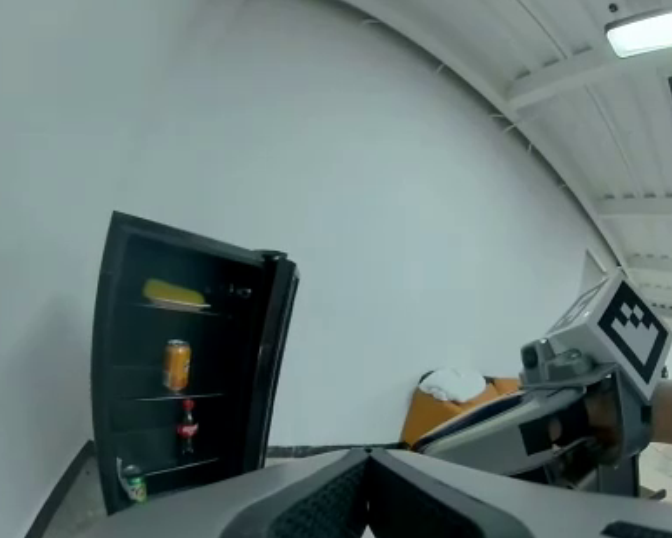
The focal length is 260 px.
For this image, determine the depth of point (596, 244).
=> 243.6 cm
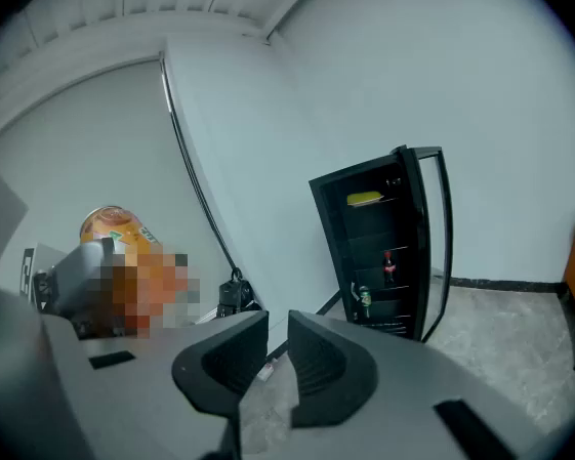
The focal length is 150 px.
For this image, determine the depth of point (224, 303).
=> 86.1 cm
